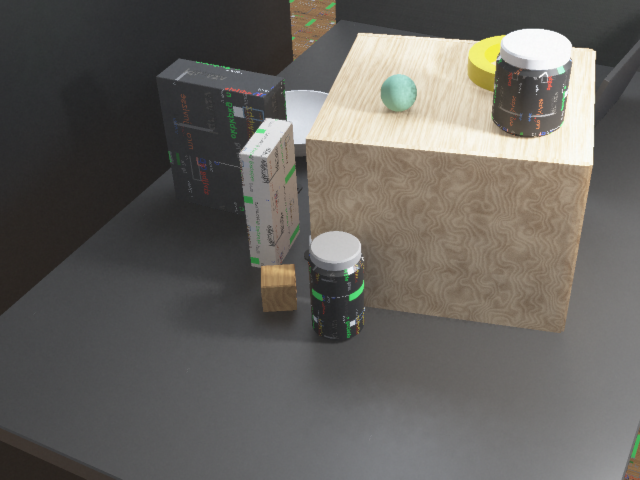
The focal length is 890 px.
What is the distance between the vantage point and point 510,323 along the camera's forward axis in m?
1.097

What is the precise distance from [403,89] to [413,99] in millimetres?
19

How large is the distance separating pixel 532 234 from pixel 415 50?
314mm

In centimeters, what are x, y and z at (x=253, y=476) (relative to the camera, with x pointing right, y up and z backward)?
(-7.0, -24.8, -93.6)

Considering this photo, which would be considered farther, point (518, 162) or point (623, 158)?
point (623, 158)

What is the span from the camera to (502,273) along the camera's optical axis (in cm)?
105.3

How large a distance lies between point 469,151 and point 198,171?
1.530ft

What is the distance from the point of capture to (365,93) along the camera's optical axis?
108.6cm

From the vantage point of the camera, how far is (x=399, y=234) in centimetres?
105.6

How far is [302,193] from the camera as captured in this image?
134.6 centimetres

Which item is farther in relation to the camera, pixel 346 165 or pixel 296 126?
pixel 296 126

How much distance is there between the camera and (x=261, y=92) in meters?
1.173

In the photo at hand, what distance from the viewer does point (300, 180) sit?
1.374 metres

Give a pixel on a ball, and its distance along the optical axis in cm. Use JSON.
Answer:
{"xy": [398, 92], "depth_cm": 101.8}

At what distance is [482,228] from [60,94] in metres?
0.688

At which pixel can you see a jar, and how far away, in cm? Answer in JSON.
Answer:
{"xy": [336, 285], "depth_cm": 103.0}

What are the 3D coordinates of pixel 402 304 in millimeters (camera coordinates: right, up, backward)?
(104, -81, -1122)

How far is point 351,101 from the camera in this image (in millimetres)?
1072
